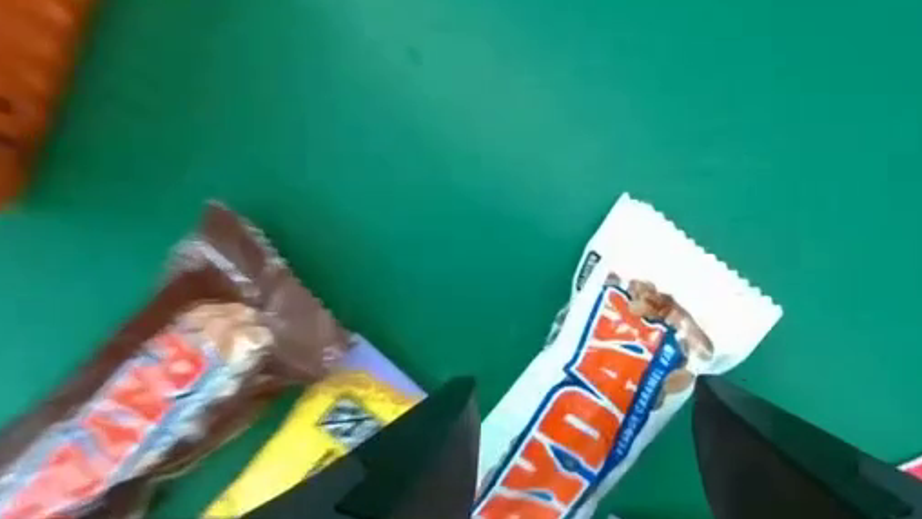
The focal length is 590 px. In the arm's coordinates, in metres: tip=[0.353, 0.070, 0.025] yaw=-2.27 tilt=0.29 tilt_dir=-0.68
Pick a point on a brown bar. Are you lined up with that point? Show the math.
Brown bar: pixel (158, 405)
Where the gripper would land: (587, 382)
Error right in the image ≈ -0.084 m
Error up in the image ≈ -0.001 m
Image right, in the arm's axes = (cos(yaw), sin(yaw)) = (cos(-2.27), sin(-2.27)) = (-0.644, -0.765)
Image up, in the arm's axes = (-sin(yaw), cos(yaw)) = (0.765, -0.644)
Move = error right × image right + error up × image up = -0.084 × (-0.644, -0.765) + (-0.001) × (0.765, -0.644) = (0.053, 0.065) m
New position = tip + move = (0.353, 0.070) + (0.053, 0.065) = (0.406, 0.135) m
Length of the move = √(0.053² + 0.065²) = 0.084 m
Lined up (within 0.02 m)? 0.084 ≥ 0.02, so no
